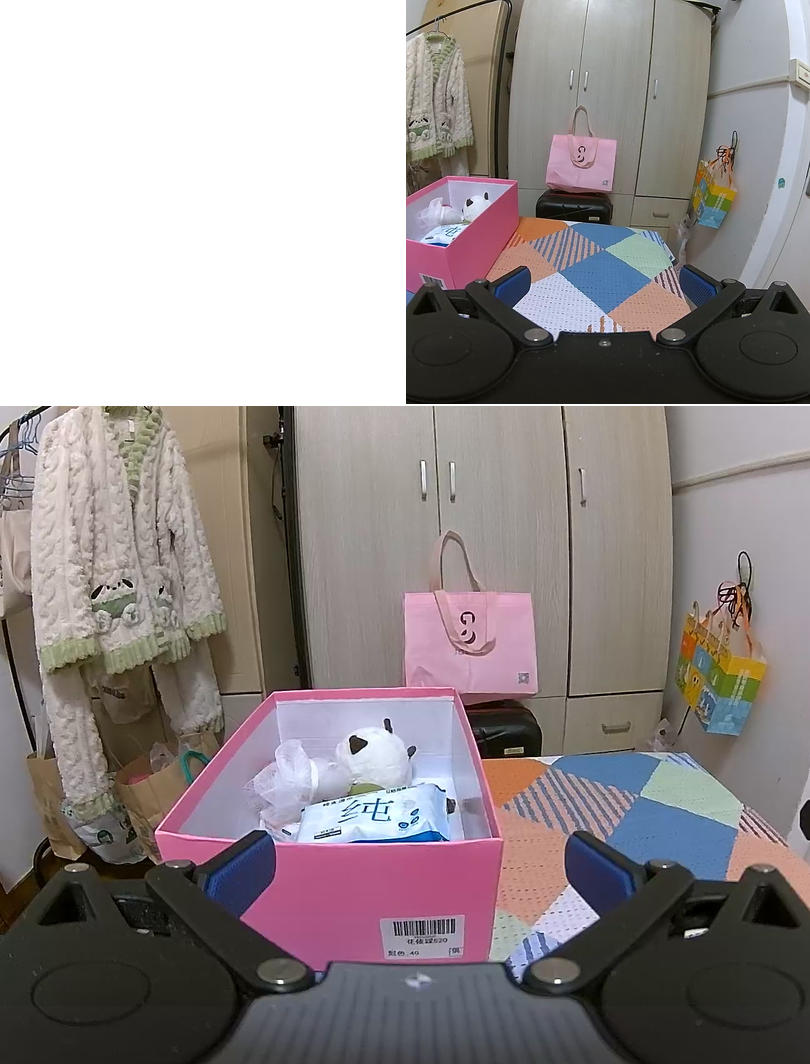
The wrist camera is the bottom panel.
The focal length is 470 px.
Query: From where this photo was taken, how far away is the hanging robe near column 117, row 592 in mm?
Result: 802
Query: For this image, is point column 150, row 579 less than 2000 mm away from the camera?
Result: yep
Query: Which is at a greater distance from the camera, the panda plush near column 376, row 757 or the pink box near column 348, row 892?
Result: panda plush
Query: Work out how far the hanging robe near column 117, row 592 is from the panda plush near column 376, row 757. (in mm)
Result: 735
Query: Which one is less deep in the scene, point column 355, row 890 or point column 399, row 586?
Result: point column 355, row 890
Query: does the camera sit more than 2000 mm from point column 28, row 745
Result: nope
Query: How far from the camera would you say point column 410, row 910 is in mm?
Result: 254
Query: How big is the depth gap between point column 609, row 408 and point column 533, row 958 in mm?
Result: 671
